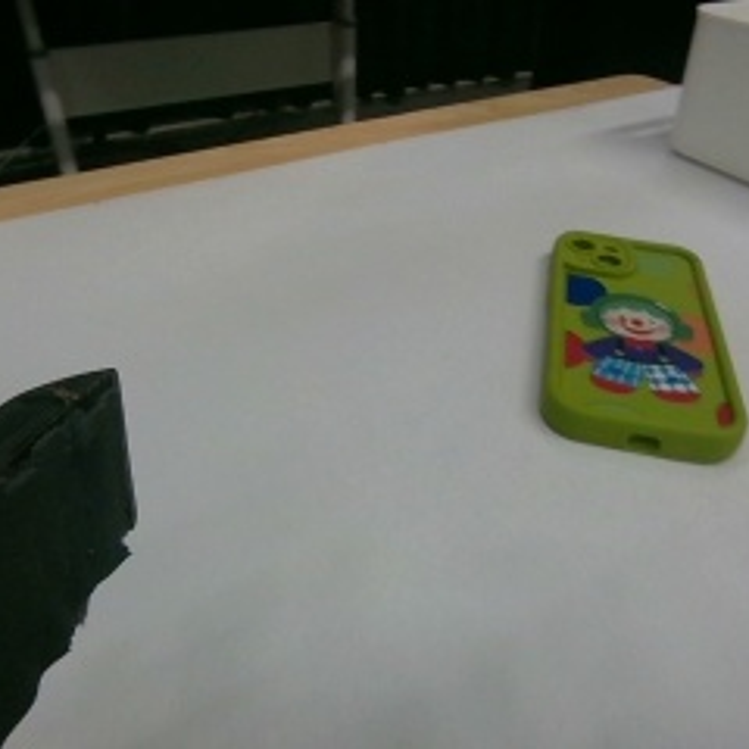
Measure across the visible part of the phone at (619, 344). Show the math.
Real span ≈ 7.5 cm
Opposite edges: (548, 339), (729, 353)
Apparent span = √((729 - 548)² + (353 - 339)²) = 182 px
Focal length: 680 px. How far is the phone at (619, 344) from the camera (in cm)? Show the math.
Depth = focal length · real span / apparent span = 680 · 7.5 / 182 = 28.0 cm
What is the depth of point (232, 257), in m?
0.349
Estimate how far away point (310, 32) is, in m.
1.737
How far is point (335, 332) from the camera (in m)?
0.303
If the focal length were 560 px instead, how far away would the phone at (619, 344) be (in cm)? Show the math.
Depth = focal length · real span / apparent span = 560 · 7.5 / 182 = 23.1 cm
